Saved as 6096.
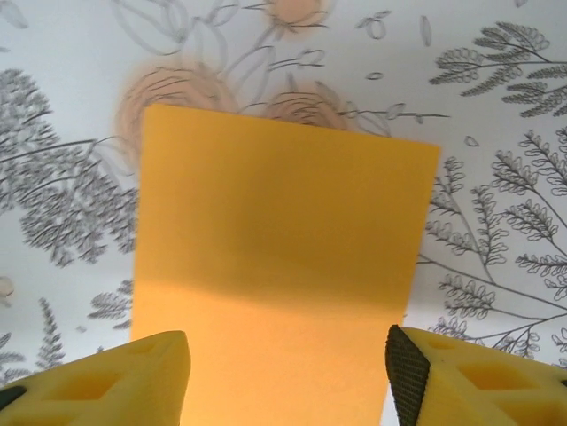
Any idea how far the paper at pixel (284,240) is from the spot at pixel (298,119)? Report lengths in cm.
4.0
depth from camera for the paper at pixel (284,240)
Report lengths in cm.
11.7
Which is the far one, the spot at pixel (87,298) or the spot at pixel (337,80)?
spot at pixel (87,298)
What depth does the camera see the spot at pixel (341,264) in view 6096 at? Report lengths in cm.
11.6
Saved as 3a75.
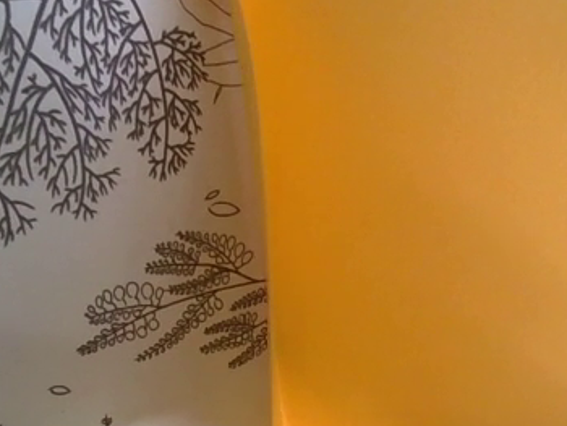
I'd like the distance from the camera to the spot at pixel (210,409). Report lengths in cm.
11.3
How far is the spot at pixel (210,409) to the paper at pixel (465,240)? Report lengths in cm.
5.4
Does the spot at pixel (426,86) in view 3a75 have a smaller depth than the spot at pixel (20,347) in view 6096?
yes
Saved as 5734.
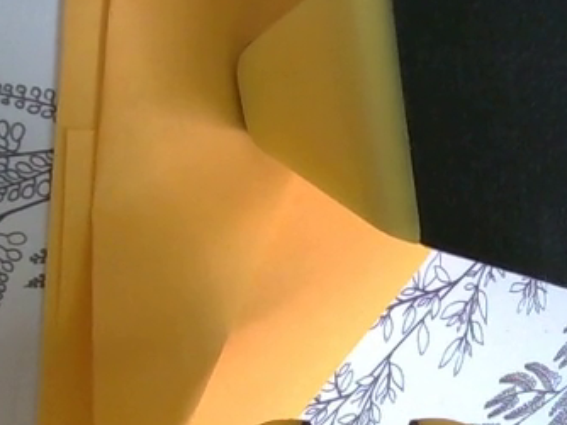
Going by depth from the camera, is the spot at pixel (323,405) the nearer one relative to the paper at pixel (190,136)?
no
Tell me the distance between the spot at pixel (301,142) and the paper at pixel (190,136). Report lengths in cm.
2.1
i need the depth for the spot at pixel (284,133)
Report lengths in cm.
9.7
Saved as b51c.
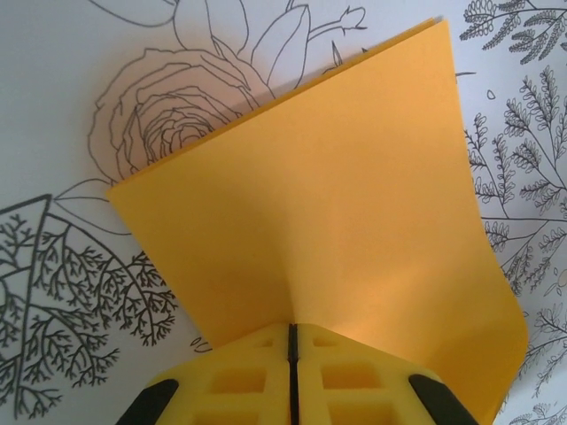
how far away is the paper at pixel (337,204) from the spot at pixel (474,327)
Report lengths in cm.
8.7
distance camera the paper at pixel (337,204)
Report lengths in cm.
9.1
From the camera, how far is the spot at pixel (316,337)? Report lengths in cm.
8.1
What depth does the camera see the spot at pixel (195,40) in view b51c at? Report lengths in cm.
6.9
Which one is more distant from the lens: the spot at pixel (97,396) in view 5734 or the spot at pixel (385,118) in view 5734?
spot at pixel (97,396) in view 5734
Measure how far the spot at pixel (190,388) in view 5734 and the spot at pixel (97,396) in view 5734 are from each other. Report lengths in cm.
1.5
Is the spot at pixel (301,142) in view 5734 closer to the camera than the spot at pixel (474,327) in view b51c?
yes
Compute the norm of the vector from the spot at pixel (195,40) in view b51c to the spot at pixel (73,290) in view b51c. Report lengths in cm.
5.7
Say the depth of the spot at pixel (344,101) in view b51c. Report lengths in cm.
8.5
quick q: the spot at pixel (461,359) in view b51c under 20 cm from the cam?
yes
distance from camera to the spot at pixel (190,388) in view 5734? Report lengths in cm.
11.4
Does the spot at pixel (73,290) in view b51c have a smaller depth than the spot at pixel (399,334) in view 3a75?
yes
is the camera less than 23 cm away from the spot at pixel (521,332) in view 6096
yes
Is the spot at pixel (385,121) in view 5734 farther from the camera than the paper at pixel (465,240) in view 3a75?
no
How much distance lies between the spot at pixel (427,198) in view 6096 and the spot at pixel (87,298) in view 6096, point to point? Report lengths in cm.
12.5
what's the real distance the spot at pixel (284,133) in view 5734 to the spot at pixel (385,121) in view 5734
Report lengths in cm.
2.4
